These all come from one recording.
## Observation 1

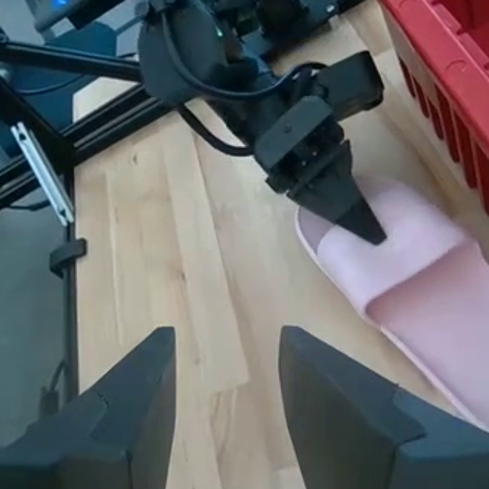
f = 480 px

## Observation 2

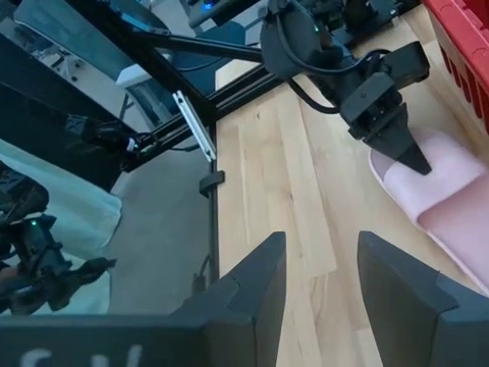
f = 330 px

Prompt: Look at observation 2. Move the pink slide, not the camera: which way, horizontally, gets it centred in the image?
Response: Left.

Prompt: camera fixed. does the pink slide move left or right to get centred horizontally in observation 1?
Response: Left.

